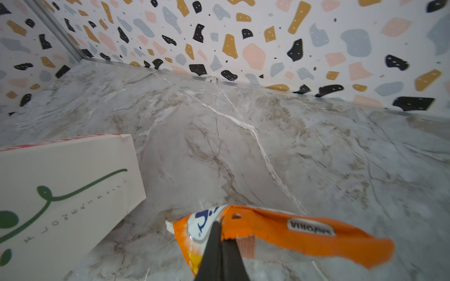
Is the paper bag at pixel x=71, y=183 within a radius of 13 inches around the gripper fingertips? yep
whats the distance gripper tips -> the orange packet
Answer in a sentence. I'd put it at 1.0 inches.
